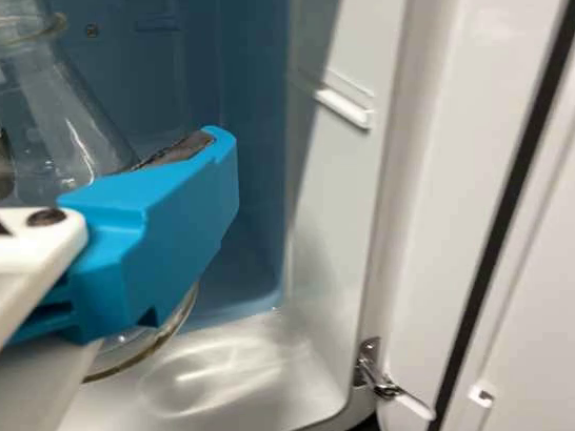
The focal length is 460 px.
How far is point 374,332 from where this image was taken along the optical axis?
0.220 m

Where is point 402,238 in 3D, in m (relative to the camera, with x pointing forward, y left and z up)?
(0.185, -0.046, -0.009)

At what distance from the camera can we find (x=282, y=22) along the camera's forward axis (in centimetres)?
21.4

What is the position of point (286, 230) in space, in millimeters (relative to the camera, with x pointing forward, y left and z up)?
(262, 0, -9)

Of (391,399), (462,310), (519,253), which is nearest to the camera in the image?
(519,253)

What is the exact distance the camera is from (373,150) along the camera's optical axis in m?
0.170

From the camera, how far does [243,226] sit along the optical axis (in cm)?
33.8

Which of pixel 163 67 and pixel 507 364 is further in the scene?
pixel 163 67

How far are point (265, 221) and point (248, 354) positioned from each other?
0.270 feet

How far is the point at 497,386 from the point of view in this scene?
0.186 meters

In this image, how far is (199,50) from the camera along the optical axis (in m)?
0.301

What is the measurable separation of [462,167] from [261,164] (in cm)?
14.2

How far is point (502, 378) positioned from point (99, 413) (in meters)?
0.194

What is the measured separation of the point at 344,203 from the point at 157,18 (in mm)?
179

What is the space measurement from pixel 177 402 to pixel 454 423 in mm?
138

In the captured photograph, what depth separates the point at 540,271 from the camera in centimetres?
15.7

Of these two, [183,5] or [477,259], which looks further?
[183,5]

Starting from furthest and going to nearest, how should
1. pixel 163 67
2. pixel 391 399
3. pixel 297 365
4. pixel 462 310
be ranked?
pixel 163 67, pixel 297 365, pixel 391 399, pixel 462 310

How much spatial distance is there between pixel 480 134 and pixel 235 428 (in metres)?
0.182

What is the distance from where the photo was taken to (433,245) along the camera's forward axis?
0.176 meters

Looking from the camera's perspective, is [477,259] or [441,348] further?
[441,348]

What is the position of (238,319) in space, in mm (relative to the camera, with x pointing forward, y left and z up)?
(294, 32, -67)

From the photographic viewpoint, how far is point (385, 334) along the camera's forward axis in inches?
8.41
